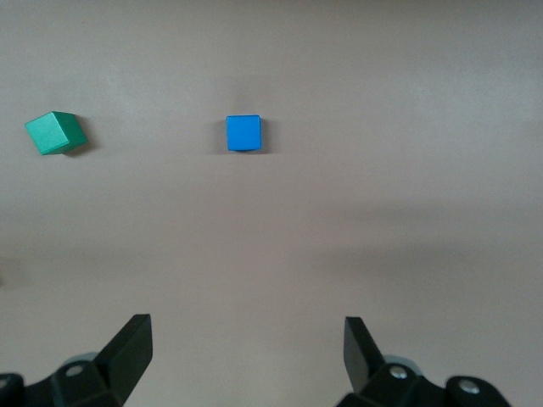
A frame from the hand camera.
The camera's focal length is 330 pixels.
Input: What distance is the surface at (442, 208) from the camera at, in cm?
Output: 55.5 cm
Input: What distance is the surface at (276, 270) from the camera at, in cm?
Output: 57.3 cm
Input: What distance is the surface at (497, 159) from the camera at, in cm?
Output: 54.1 cm
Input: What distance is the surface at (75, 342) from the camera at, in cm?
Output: 59.9 cm
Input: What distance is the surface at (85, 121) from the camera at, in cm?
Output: 52.2 cm
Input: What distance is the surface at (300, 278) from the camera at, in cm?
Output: 57.7 cm
